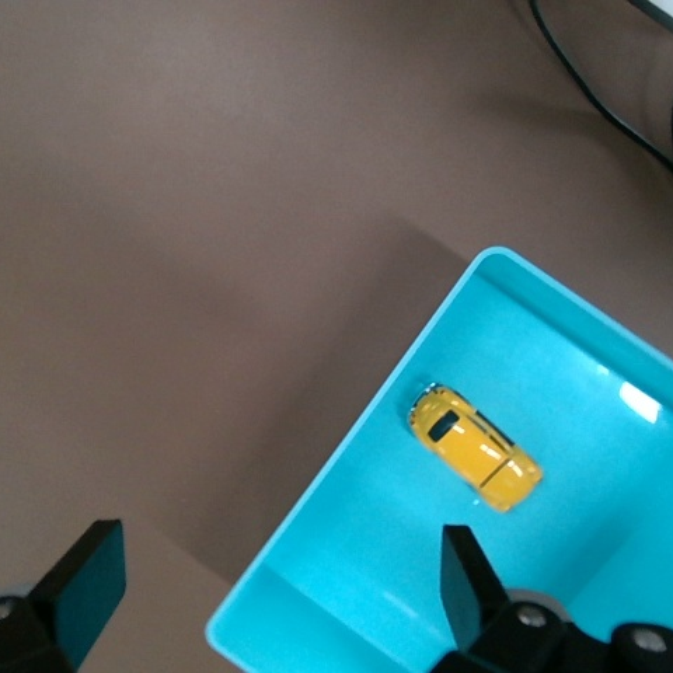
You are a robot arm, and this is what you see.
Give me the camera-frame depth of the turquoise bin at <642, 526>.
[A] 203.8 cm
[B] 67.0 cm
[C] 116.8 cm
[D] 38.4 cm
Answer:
[D]
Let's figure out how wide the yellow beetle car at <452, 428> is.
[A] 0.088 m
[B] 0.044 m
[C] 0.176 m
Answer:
[B]
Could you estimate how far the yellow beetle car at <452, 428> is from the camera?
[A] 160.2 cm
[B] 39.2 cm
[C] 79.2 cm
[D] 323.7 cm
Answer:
[B]
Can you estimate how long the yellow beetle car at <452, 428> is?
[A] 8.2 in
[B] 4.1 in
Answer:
[B]
